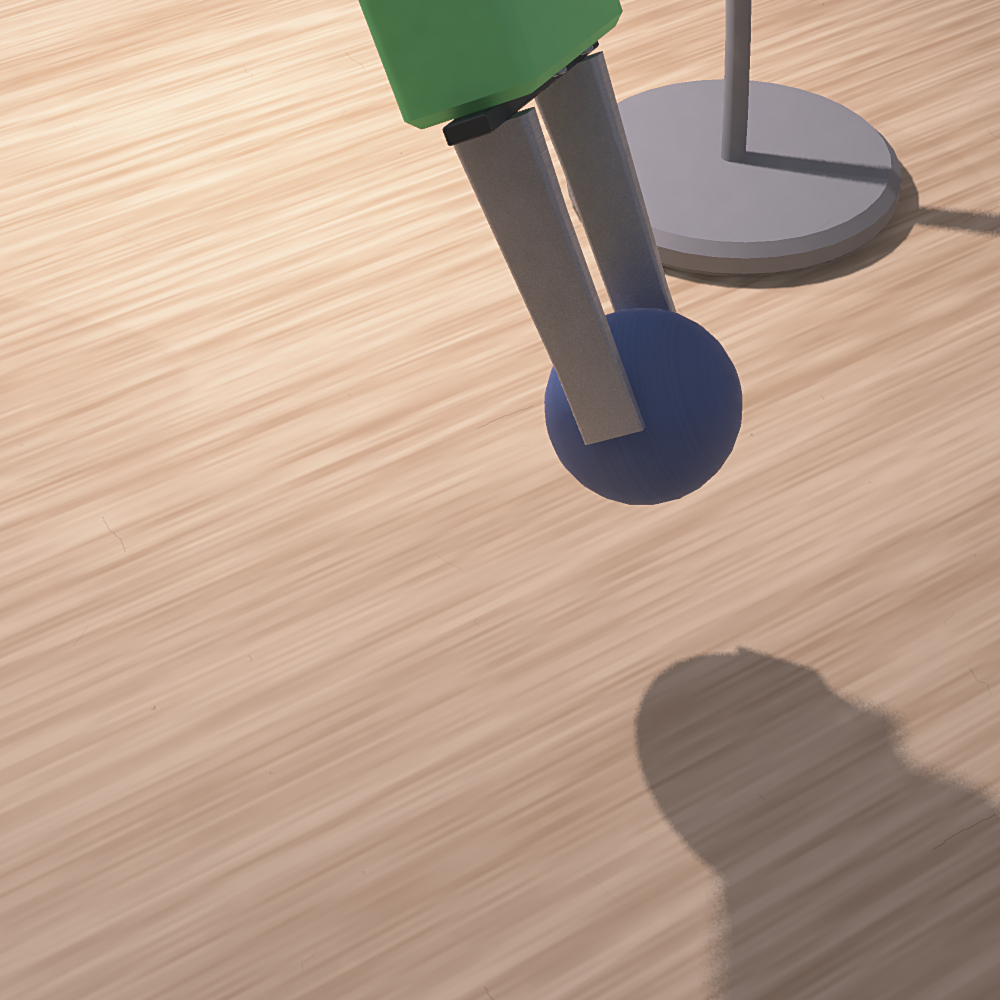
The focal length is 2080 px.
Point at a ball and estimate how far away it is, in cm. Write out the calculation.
Position in the image: (671, 408)
Edges: (575, 477), (716, 339)
Apparent size = √((716 - 575)² + (477 - 339)²) = 197 px
Physical size ≈ 6.5 cm
Distance from the camera = focal length × physical size / apparent size = 2080 × 6.5 / 197 = 68.6 cm
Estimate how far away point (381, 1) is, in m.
0.611
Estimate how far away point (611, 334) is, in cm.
65.6
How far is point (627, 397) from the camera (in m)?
0.659
